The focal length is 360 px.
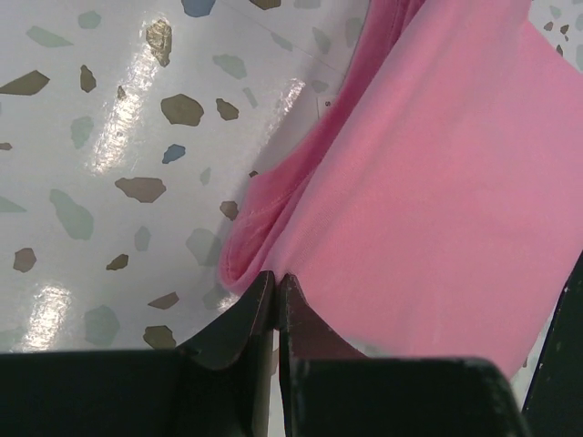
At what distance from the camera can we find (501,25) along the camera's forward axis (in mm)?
193

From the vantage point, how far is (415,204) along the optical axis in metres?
0.183

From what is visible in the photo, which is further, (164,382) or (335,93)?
(335,93)

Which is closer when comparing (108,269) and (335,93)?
(108,269)

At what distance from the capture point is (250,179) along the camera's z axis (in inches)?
7.11

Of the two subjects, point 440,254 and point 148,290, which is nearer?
point 148,290

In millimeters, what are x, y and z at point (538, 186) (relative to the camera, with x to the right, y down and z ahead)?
(148, -22, 216)

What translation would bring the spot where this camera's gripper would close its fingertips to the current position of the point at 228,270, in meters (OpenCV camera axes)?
(-0.026, 0.000, 0.026)

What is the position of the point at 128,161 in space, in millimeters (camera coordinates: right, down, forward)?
(-75, -27, 158)

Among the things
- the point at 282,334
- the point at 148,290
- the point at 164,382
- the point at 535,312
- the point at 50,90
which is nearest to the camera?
the point at 164,382

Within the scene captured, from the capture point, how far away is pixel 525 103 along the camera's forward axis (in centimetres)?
20.8

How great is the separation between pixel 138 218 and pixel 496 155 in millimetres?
193

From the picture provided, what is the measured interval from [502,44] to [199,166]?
0.585 feet

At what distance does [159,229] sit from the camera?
0.546 ft

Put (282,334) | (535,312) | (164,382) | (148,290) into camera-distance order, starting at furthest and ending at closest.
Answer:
(535,312), (148,290), (282,334), (164,382)

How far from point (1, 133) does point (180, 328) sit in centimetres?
11.2

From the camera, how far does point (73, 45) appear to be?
0.145 meters

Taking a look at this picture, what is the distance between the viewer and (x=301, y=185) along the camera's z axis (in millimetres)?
167

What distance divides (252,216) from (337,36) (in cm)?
10.9

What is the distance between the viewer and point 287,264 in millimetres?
155

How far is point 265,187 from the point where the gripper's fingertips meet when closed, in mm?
48

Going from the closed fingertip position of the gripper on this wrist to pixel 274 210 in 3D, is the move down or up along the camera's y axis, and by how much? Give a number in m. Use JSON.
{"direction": "up", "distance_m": 0.029}

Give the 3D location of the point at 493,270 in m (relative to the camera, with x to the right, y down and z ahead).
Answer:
(0.116, 0.029, 0.209)

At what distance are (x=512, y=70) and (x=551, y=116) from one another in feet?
0.145

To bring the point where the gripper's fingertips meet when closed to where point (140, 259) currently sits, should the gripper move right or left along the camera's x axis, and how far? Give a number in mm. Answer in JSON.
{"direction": "left", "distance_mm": 65}

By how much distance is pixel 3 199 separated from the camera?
14.2 centimetres
